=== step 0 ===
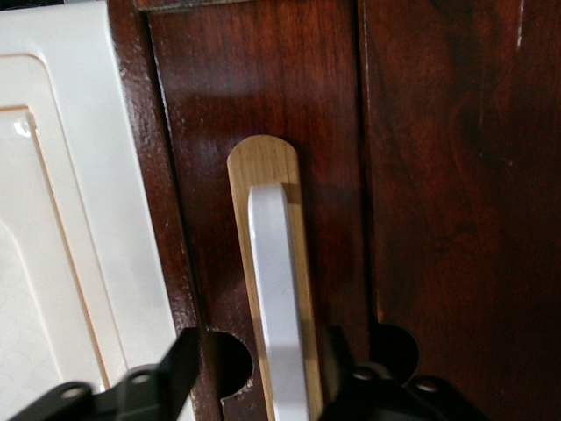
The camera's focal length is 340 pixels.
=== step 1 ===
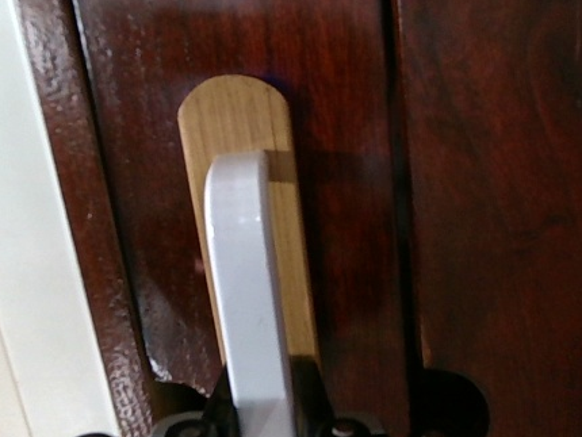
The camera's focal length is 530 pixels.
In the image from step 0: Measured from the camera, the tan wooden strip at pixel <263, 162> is 5.4 in away.
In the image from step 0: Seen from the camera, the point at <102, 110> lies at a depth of 5.3 in.
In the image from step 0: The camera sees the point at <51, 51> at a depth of 5.1 in.
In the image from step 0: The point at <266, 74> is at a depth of 5.1 in.
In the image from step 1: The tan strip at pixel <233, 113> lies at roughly 5.3 in from the camera.
